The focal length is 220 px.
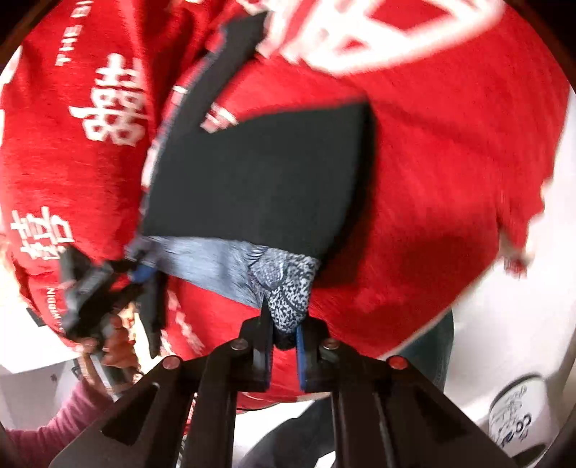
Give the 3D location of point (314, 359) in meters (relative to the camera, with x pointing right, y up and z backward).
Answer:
(0.012, -0.043, -0.075)

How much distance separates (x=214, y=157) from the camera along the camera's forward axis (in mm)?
193

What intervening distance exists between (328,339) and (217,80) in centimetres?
27.0

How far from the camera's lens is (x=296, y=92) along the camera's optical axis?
15.3 cm

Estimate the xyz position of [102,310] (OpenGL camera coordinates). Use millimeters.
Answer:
(-248, -91, -218)

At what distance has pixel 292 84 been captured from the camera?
155mm

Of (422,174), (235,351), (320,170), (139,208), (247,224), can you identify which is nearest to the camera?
(235,351)

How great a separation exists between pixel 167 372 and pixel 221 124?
217mm

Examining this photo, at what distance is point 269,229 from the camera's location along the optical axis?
0.508 ft

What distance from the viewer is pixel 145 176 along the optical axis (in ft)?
1.38

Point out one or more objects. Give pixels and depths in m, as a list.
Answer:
- red cloth [450,180]: 0.100 m
- pants [259,180]: 0.160 m

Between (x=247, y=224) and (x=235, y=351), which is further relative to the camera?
(x=247, y=224)

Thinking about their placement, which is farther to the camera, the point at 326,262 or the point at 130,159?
the point at 130,159

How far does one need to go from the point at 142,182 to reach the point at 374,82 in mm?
511

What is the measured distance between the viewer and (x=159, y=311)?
34.4cm

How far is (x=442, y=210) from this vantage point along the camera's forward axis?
10.7 cm

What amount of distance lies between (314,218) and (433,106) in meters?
0.11

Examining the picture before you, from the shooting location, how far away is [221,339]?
24.5 centimetres
